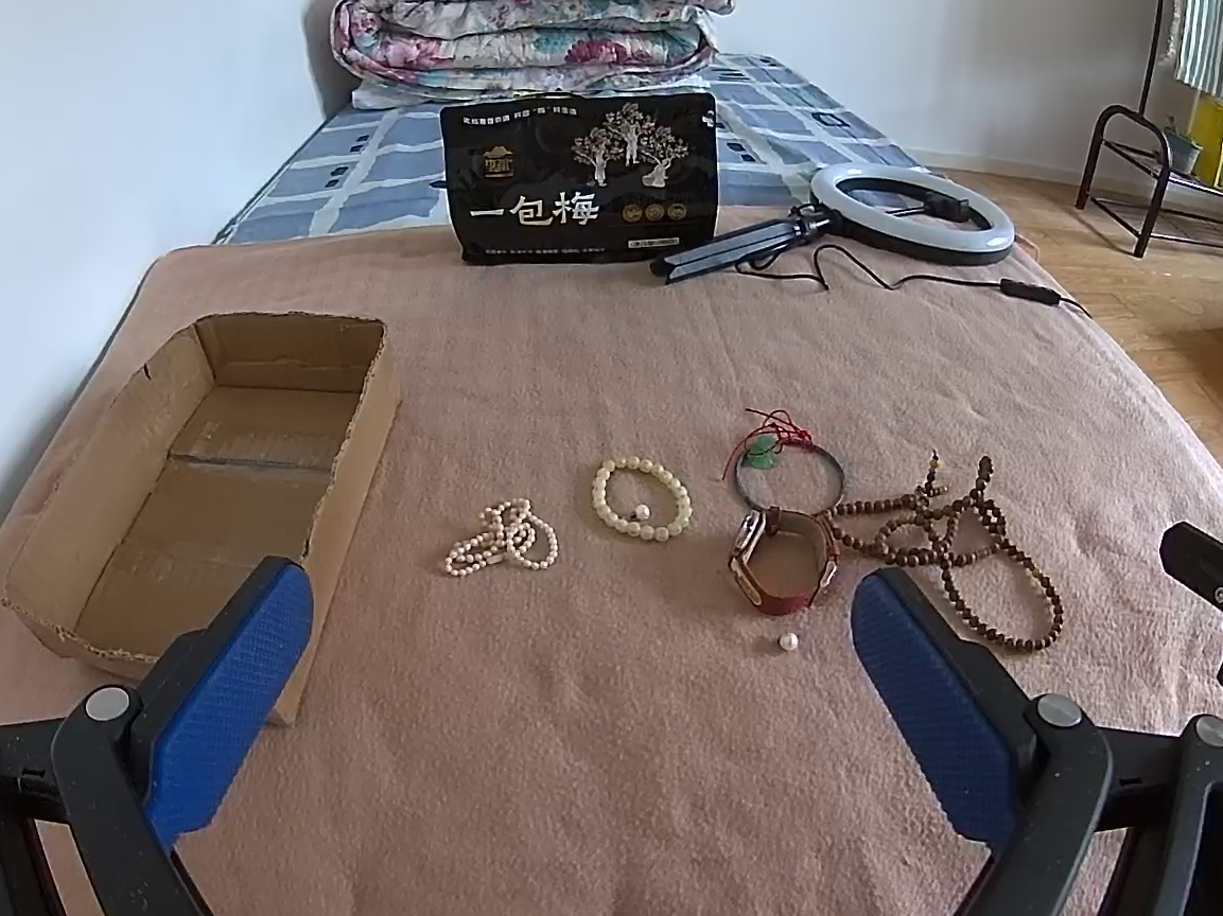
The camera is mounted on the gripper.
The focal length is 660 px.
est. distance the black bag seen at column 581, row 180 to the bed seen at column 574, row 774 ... 45.8 cm
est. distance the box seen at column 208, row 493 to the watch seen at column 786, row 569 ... 35.1 cm
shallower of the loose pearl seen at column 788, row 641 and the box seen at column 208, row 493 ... the loose pearl
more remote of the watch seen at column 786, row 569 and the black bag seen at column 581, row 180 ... the black bag
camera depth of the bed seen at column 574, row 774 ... 24.8 cm
